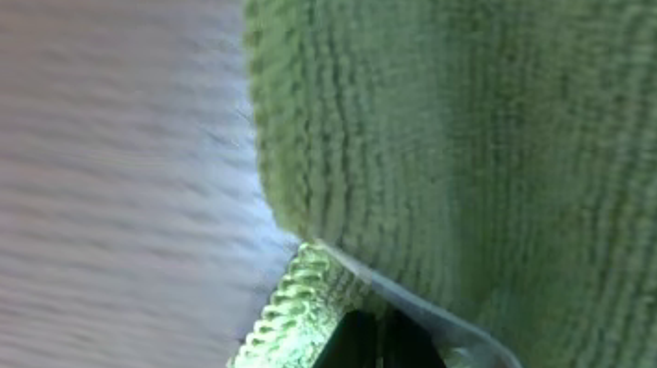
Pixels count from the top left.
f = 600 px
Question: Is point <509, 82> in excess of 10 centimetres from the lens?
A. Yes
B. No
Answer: B

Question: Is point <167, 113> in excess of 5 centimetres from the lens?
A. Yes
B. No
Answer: A

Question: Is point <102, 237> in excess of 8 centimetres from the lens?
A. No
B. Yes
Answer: B

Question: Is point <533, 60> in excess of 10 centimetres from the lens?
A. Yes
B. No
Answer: B

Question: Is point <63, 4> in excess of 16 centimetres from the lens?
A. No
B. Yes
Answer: A

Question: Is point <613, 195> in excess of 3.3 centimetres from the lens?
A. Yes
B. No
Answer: A

